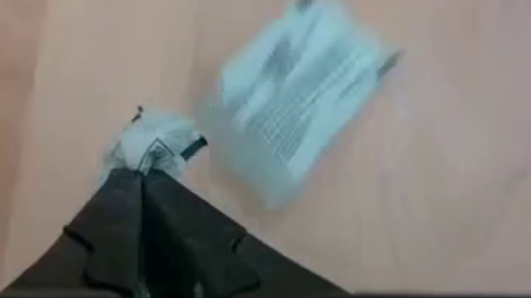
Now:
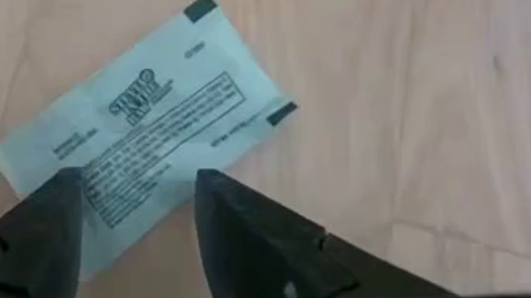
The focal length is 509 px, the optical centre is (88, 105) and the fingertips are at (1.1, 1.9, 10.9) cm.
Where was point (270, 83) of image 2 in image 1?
[376, 43]
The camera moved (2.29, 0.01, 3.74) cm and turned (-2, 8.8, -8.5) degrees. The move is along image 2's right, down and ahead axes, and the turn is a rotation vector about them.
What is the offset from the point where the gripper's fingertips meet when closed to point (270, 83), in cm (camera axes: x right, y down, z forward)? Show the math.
Same point in image 1: (376, 43)
Lens distortion: too large to triangulate
Depth by eye ≈ 11.6 cm
Right of the camera = (x - centre x) × depth / focal length = (270 - 88) × 11.6 / 509 = 4.1 cm
Down from the camera = (y - centre y) × depth / focal length = (83 - 105) × 11.6 / 509 = -0.5 cm
From the fingertips = (right, down, depth) - fingertips = (4.1, -0.5, 11.6) - (1.1, 1.9, 10.9) = (3.0, -2.4, 0.7) cm
Would closing now pinch that exact spot? no
